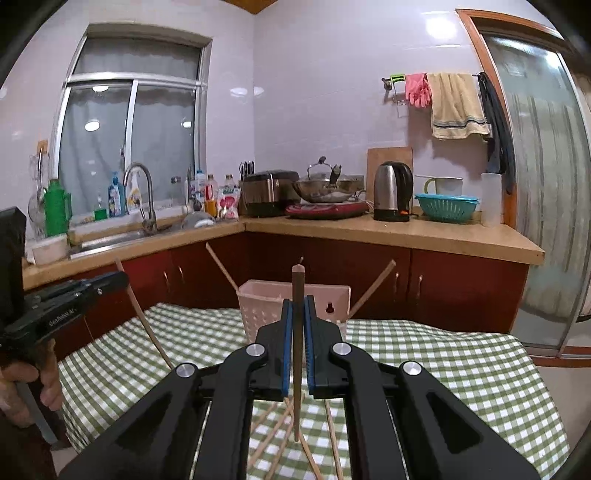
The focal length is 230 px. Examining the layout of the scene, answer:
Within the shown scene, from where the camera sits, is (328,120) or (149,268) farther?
(328,120)

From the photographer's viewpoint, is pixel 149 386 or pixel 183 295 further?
pixel 183 295

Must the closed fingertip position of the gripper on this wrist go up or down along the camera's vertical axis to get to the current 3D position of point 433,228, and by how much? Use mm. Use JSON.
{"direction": "up", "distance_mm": 103}

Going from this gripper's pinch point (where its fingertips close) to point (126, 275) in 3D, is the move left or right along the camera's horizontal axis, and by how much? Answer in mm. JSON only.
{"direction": "left", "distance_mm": 173}

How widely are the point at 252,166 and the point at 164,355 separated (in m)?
1.267

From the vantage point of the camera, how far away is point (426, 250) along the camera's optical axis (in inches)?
21.69

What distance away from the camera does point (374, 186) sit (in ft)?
2.744

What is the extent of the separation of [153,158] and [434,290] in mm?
1712

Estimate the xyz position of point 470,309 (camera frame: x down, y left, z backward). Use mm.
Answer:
(172, -492, -486)

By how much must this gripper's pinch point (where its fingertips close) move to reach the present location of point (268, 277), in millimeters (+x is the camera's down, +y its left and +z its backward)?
(88, 127, -864)

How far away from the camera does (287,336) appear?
0.087m

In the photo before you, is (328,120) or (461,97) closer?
(461,97)

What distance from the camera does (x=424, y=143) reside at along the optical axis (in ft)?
3.013

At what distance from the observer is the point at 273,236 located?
0.916m

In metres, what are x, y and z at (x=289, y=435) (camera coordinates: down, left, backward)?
(0.252, 0.011, -0.229)

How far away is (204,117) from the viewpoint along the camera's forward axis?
4.335 feet

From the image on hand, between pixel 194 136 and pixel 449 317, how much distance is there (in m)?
1.815

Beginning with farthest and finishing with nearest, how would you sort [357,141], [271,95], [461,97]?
[271,95] > [357,141] > [461,97]

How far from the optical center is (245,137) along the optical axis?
1.597m

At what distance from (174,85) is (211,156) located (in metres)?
0.685

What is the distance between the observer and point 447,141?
0.834 meters

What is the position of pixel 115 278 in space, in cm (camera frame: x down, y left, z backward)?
(2.9, 17.5, -16.5)

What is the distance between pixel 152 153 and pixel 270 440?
167.1cm

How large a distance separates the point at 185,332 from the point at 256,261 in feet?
1.879

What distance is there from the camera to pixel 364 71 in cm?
98.2

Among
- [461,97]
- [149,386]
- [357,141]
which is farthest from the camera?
[357,141]

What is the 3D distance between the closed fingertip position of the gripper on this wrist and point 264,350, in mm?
57
